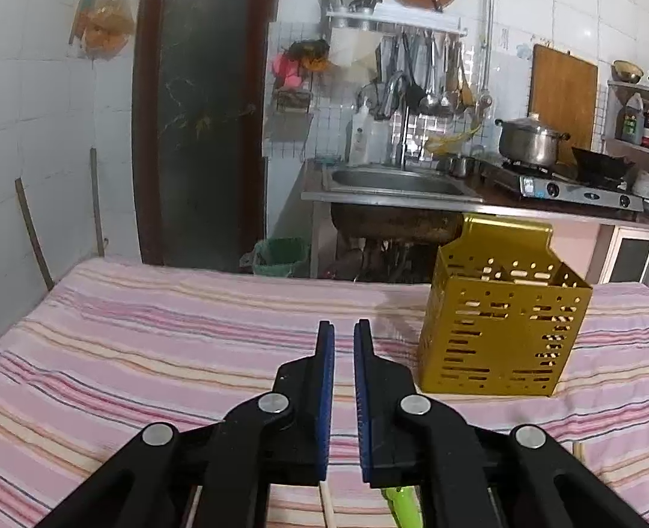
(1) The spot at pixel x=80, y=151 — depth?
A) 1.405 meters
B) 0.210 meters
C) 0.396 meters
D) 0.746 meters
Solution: A) 1.405 meters
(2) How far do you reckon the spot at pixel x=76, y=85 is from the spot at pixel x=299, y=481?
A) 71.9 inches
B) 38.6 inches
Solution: A) 71.9 inches
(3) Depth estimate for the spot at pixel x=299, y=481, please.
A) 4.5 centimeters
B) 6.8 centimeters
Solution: B) 6.8 centimeters
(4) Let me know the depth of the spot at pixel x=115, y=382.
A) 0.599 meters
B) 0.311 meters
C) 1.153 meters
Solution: B) 0.311 meters
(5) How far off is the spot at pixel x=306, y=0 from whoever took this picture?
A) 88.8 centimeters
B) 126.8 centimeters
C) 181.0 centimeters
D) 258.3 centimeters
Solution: B) 126.8 centimeters
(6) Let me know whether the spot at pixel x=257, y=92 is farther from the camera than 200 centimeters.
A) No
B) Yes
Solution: A) No
